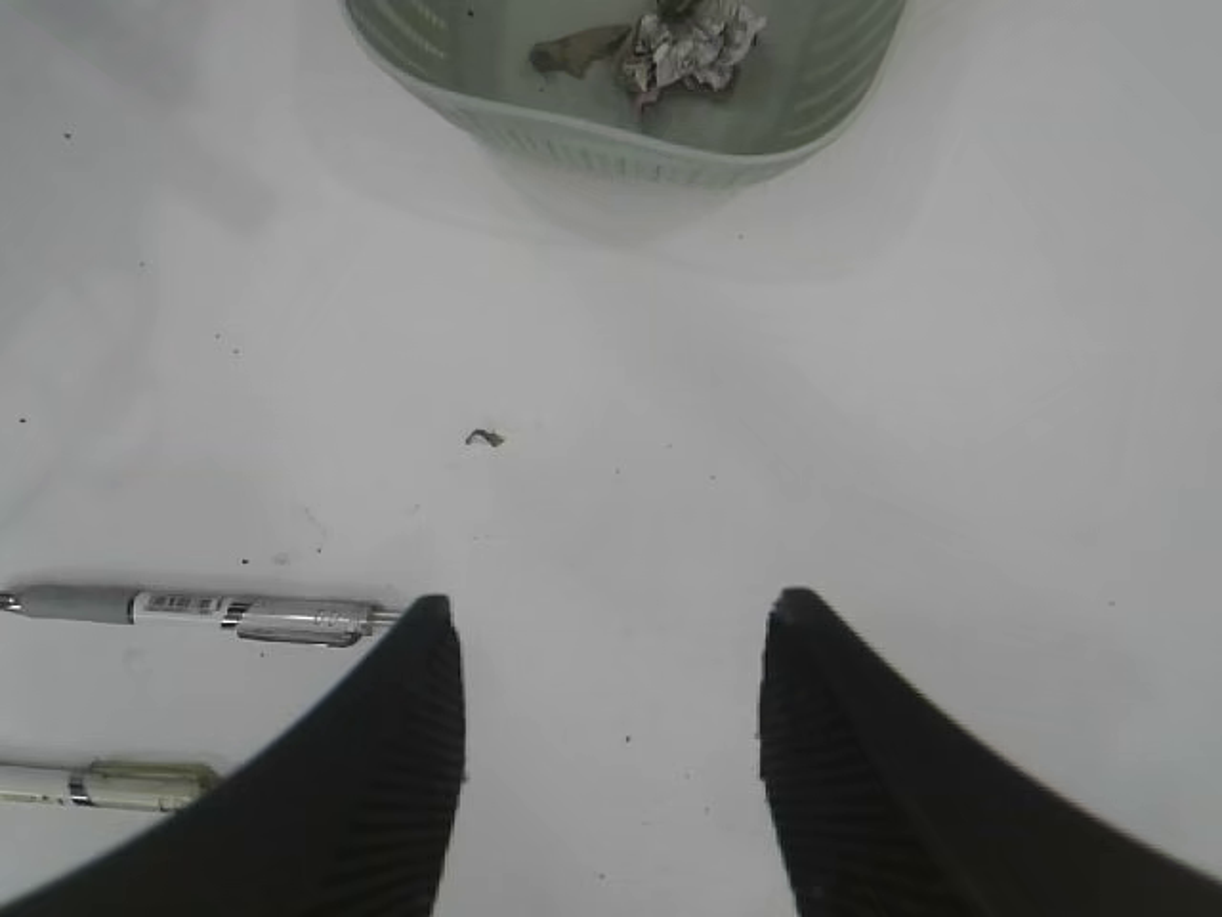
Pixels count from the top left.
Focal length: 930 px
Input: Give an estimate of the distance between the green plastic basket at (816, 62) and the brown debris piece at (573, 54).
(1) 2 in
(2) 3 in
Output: 2
